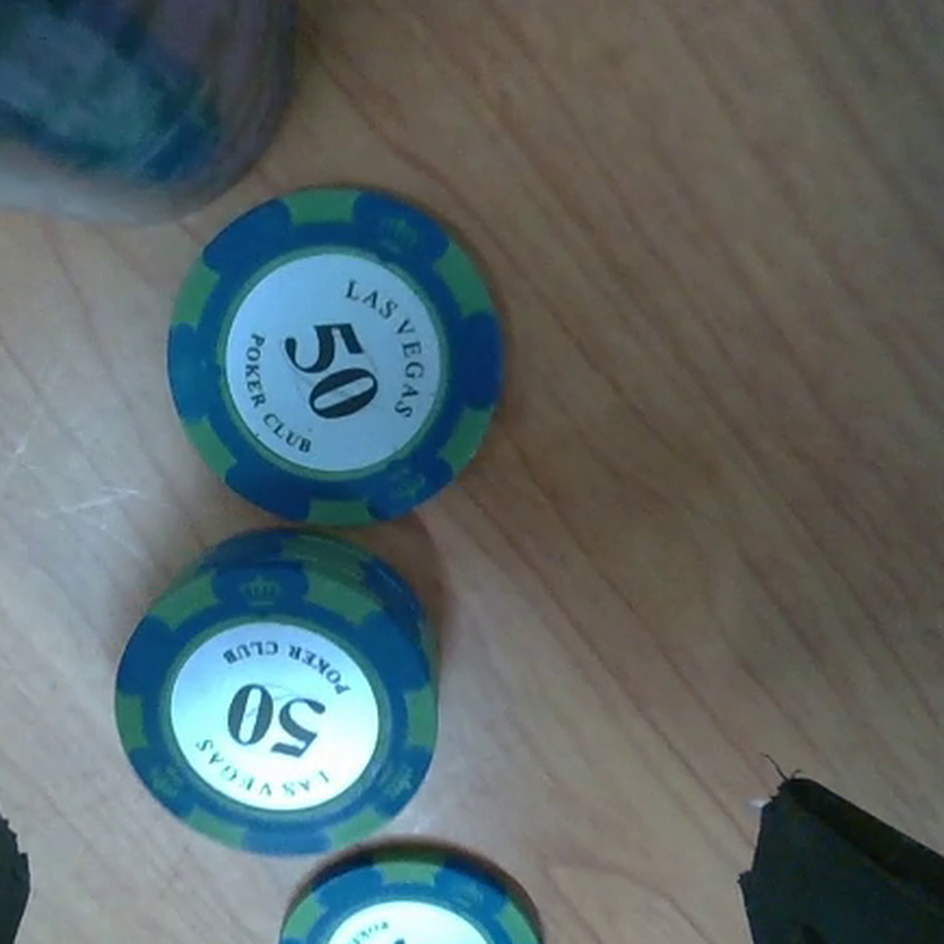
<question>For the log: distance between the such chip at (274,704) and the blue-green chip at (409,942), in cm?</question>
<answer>4.9</answer>
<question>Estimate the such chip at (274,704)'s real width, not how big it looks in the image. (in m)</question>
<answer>0.039</answer>
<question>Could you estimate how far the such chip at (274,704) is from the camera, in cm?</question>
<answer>10.3</answer>
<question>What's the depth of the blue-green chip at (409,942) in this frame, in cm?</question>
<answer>12.5</answer>
